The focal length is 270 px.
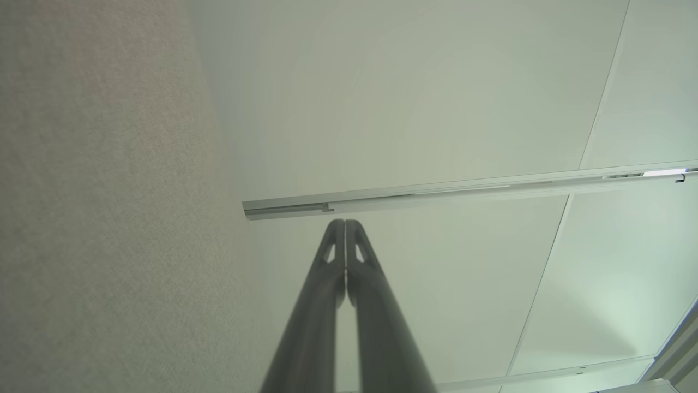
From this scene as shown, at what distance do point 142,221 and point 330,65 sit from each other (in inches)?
17.02

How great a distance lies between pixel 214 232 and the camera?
12.04 inches

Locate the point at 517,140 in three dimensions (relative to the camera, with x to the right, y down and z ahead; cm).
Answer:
(38.0, -10.8, 59.4)

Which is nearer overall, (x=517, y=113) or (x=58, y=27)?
(x=58, y=27)

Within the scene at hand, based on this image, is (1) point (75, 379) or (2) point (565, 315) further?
(2) point (565, 315)

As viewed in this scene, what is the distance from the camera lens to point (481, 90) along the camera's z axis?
0.543 metres

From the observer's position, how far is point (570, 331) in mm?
887

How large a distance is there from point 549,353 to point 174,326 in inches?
48.36

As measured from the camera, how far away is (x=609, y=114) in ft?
1.853

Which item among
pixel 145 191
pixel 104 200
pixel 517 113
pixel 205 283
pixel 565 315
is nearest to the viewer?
pixel 104 200

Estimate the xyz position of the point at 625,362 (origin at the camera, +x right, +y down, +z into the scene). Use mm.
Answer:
(1067, 669, 950)

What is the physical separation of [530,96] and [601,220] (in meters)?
0.444

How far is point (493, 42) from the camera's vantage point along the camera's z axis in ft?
1.664

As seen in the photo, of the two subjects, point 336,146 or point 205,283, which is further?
point 336,146

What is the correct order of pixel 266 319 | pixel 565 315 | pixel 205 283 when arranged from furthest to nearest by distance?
1. pixel 565 315
2. pixel 266 319
3. pixel 205 283

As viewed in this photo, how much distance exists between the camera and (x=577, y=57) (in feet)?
1.671

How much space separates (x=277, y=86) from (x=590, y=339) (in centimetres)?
129.6

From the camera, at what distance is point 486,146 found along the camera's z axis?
0.597m

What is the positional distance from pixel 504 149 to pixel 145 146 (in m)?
0.650

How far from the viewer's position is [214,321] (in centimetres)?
28.3

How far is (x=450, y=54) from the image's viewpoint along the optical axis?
0.516 meters

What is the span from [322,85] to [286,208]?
0.320 meters

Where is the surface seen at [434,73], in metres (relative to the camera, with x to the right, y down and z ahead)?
(0.172, -0.226, 0.528)
